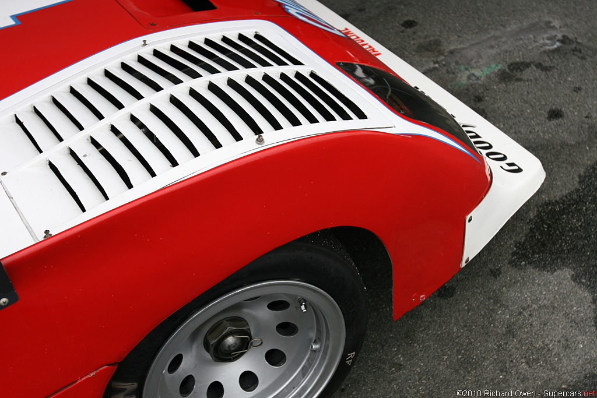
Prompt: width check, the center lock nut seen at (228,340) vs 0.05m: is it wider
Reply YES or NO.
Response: YES

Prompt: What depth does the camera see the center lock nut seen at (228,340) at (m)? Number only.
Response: 1.44

